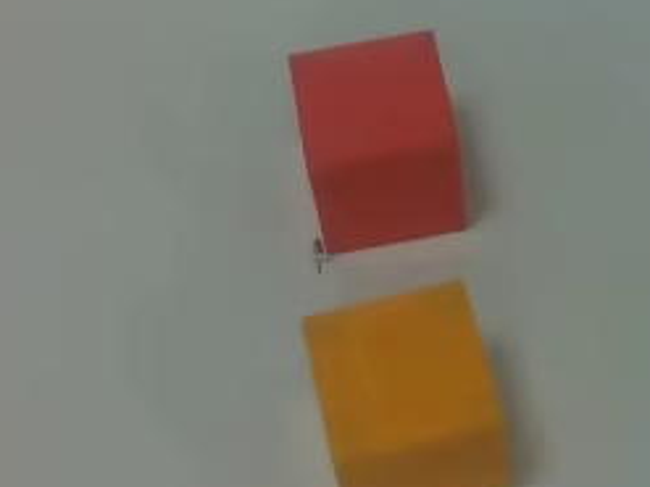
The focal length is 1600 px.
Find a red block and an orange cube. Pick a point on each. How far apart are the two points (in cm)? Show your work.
Red block: at (372, 103), depth ≈ 42.4 cm
Orange cube: at (409, 398), depth ≈ 37.2 cm
Difference in the image plane ≈ 7.3 cm
Depth difference = 42.4 − 37.2 = 5.2 cm
Total distance = √(difference in the image plane² + depth difference²) = √(7.3² + 5.2²) = 9.0 cm
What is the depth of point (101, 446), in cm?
41.6
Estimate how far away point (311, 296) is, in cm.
44.4
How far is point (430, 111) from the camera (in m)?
0.421
